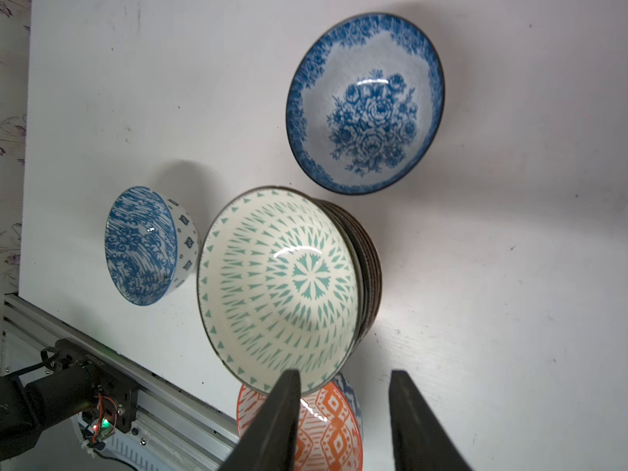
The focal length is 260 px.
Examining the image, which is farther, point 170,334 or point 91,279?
point 91,279

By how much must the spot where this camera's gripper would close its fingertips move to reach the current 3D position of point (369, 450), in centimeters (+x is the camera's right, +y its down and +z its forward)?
(4.4, 13.9, 15.1)

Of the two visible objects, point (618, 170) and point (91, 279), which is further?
point (91, 279)

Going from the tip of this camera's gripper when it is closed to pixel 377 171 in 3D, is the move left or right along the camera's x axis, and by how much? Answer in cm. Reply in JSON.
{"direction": "right", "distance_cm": 4.3}

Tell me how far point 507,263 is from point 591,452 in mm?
133

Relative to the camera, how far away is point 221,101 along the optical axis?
1.030 ft

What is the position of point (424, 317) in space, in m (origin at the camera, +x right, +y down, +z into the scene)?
(0.095, 0.065, 0.218)

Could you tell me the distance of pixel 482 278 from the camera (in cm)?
19.6

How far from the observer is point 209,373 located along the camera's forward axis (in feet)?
1.105

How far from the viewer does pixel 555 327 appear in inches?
6.92

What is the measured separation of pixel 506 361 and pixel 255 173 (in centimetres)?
28.0

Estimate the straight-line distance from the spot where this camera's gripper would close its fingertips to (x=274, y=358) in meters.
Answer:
0.096

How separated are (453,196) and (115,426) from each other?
527 millimetres

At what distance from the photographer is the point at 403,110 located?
0.684ft

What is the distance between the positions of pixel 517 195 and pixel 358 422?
7.89 inches

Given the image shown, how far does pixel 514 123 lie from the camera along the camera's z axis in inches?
7.23

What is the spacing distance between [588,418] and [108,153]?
59.6cm

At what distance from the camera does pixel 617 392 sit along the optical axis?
0.161 metres

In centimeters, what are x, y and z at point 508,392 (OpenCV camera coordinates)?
(15.1, 11.3, 19.1)

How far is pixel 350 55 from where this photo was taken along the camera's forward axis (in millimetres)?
205

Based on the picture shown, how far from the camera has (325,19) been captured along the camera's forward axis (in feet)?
0.826

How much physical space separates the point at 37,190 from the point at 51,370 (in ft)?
0.943

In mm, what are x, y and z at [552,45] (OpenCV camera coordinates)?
(171, -127, 171)

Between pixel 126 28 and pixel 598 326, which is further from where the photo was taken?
pixel 126 28

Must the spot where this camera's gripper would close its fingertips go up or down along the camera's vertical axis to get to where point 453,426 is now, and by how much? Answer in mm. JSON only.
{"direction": "down", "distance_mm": 98}

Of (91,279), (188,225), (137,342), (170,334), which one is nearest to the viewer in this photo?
(188,225)

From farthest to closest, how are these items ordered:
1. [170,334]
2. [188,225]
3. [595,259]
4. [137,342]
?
1. [137,342]
2. [170,334]
3. [188,225]
4. [595,259]
